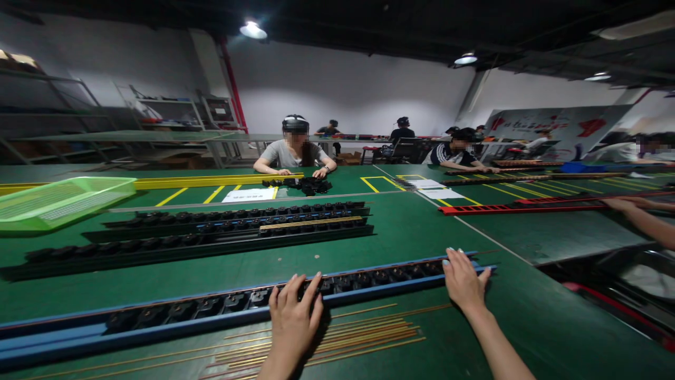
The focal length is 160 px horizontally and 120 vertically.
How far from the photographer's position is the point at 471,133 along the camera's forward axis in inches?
59.09

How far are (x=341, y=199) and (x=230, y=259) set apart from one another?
0.500m

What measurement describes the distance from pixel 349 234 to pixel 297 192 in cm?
46.9

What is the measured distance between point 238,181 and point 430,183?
1.227 m

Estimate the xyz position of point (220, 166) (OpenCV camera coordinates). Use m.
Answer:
(-2.621, -0.660, 3.566)

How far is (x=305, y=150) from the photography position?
135.8 cm

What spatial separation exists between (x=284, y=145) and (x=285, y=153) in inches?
4.12

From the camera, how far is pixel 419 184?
3.564 feet

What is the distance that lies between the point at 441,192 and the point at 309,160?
1.034 meters

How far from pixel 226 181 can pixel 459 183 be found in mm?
1510

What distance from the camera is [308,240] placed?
0.503 metres

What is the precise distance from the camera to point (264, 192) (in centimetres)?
86.9

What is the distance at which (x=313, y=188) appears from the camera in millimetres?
896

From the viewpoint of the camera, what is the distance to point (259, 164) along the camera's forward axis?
47.93 inches

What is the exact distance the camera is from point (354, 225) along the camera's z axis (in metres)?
0.551

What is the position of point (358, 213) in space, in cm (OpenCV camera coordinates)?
(6.9, 13.1, 66.3)

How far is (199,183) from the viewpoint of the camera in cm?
93.4

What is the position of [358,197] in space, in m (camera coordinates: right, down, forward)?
(0.087, 0.055, 0.833)
